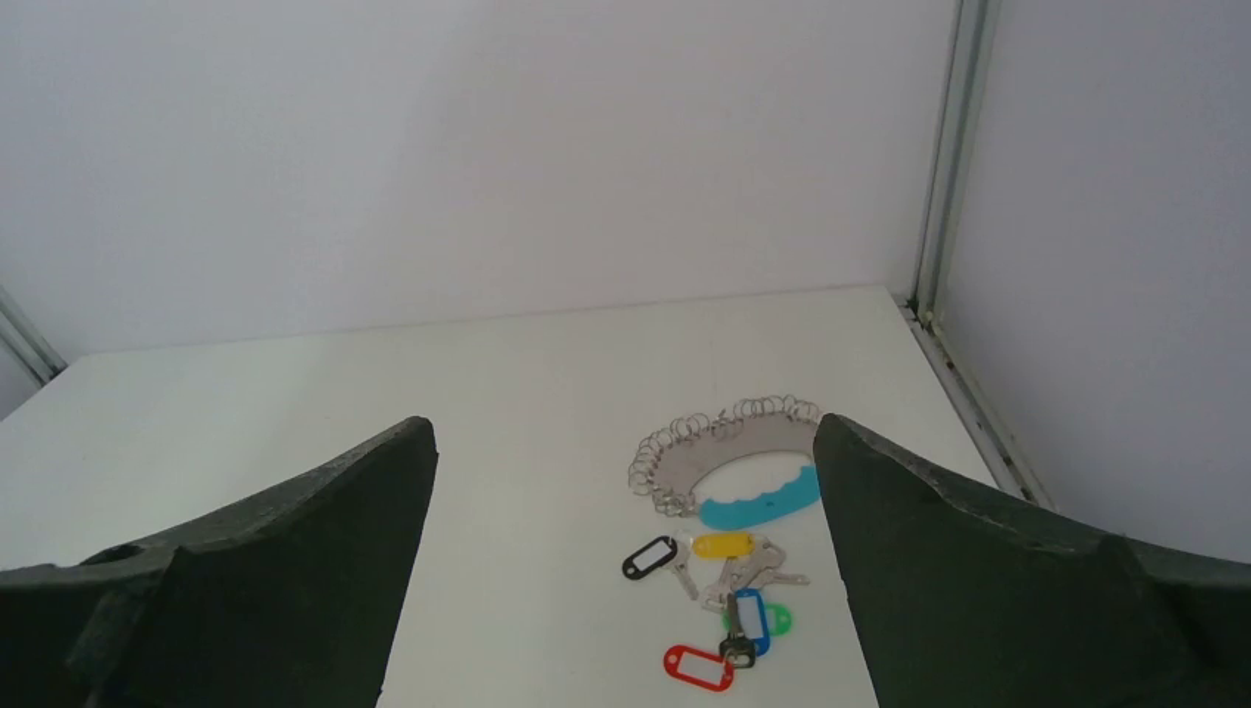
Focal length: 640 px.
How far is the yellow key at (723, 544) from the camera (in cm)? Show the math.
True size ≈ 4.8 cm
Opposite edges: (692, 547), (752, 542)
Apparent size = √((752 − 692)² + (547 − 542)²) = 60 px
Distance from the camera = focal length × true size / apparent size = 640 × 4.8 / 60 = 51.2 cm
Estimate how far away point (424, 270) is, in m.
0.787
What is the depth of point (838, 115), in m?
0.666
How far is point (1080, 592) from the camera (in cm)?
6.3
